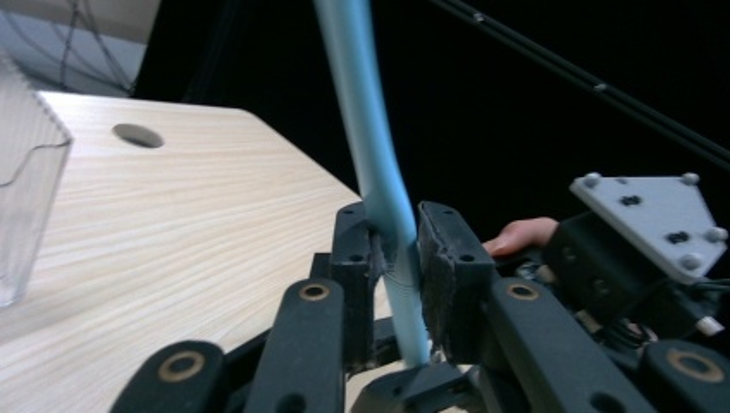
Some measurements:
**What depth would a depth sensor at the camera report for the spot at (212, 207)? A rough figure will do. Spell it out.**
thirty-seven centimetres

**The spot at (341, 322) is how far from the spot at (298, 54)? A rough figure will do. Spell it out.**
one hundred thirty-one centimetres

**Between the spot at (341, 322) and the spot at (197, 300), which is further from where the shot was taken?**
the spot at (197, 300)

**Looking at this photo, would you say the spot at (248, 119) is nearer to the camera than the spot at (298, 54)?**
yes

